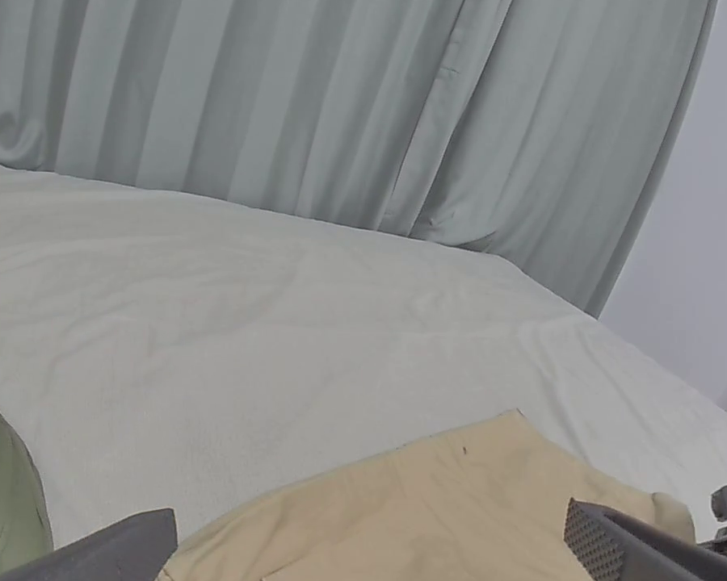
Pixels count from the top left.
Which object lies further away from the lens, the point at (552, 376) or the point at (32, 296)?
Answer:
the point at (552, 376)
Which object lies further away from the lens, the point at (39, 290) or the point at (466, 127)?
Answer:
the point at (466, 127)
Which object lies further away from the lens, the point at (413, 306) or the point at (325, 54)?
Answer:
the point at (325, 54)
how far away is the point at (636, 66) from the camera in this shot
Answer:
146.6 cm
